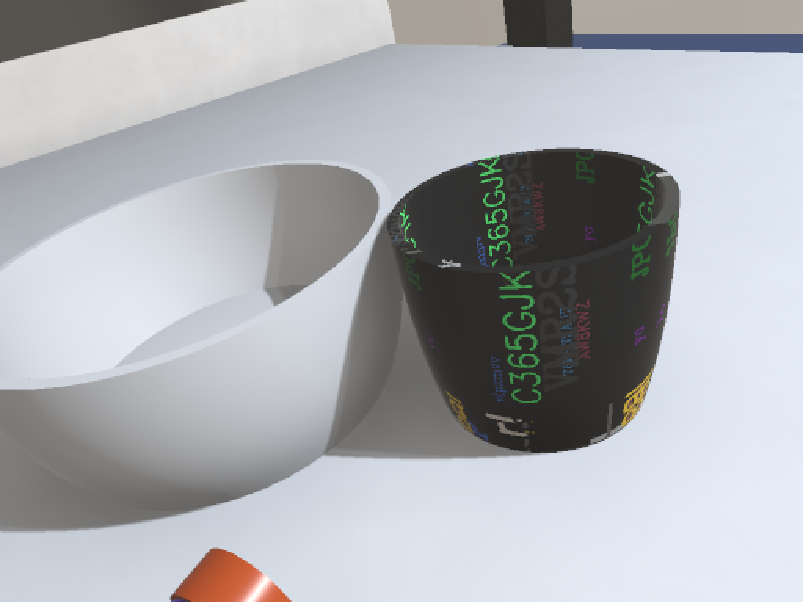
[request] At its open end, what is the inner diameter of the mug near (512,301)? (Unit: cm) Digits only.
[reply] 8.5
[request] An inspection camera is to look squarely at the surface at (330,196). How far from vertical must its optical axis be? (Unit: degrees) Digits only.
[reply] 87
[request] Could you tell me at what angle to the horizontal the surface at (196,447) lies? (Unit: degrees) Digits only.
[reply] 81
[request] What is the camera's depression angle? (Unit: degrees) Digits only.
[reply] 32
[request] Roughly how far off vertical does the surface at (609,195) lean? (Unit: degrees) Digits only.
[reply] 1
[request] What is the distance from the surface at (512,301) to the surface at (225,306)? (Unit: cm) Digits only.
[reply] 20.8
